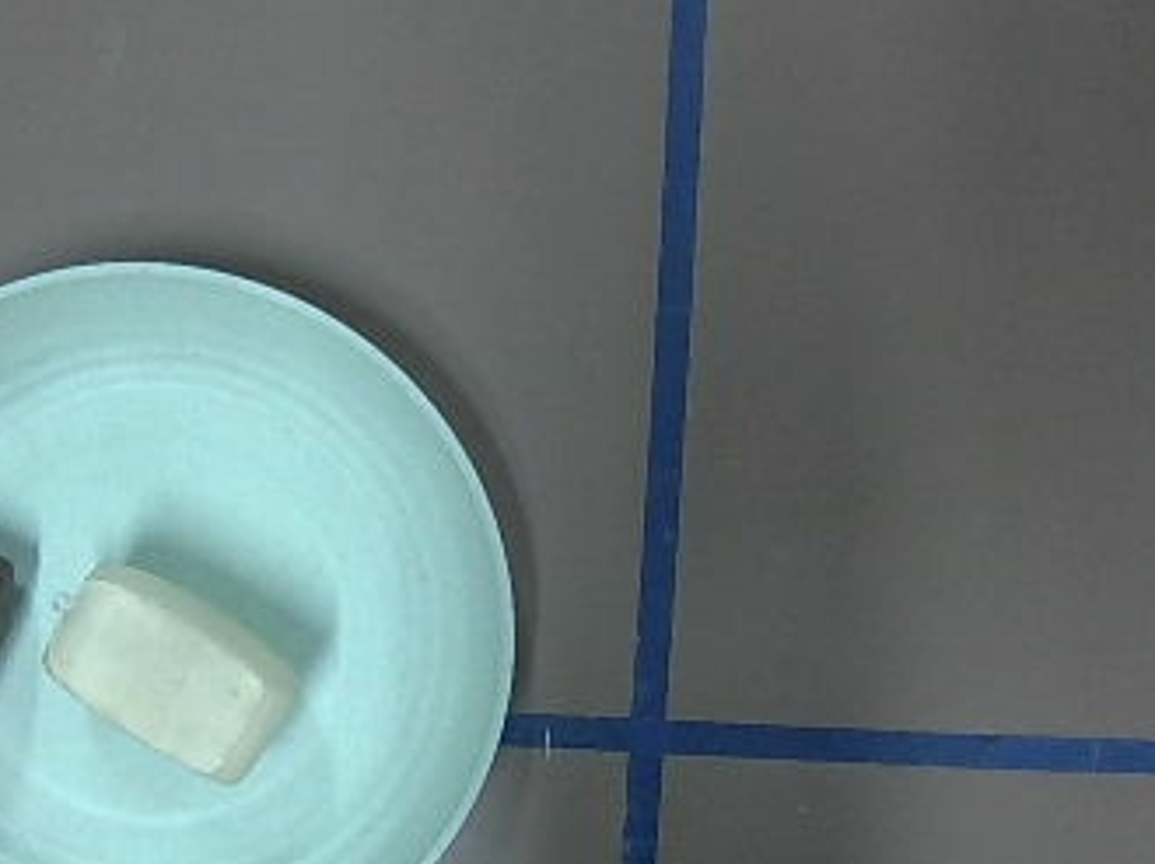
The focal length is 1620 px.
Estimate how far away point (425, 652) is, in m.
0.458
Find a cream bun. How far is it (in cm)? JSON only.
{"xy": [176, 673], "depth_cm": 41.7}
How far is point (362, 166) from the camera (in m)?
0.456
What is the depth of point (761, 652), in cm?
46.7
